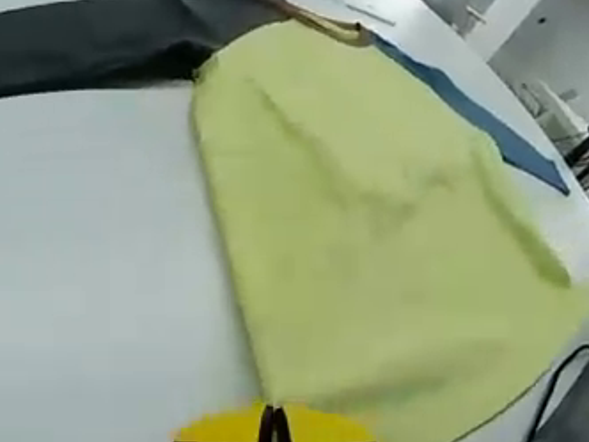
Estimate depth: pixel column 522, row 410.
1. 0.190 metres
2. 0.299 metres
1
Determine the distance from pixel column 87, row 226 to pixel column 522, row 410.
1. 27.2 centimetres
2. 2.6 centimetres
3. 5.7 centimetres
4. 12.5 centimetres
1
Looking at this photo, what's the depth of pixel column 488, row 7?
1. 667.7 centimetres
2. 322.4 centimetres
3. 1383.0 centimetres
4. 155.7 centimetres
2
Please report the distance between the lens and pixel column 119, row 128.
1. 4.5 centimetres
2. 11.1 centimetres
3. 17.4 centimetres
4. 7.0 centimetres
3
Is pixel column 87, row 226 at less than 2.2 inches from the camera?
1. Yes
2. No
2
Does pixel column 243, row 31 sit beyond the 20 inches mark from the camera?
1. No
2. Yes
1
